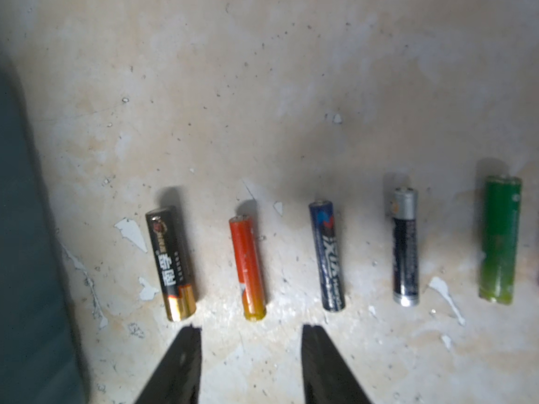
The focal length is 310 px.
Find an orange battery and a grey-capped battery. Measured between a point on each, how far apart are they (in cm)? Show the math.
Orange battery: pixel (242, 223), depth ≈ 13.6 cm
Grey-capped battery: pixel (406, 275), depth ≈ 12.0 cm
Difference across the image ≈ 6.5 cm
Depth difference = 13.6 − 12.0 = 1.6 cm
Straight-line distance = √(difference across the image² + depth difference²) = √(6.5² + 1.6²) = 6.7 cm
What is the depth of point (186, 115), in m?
0.147
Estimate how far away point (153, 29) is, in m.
0.146
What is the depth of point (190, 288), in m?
0.148
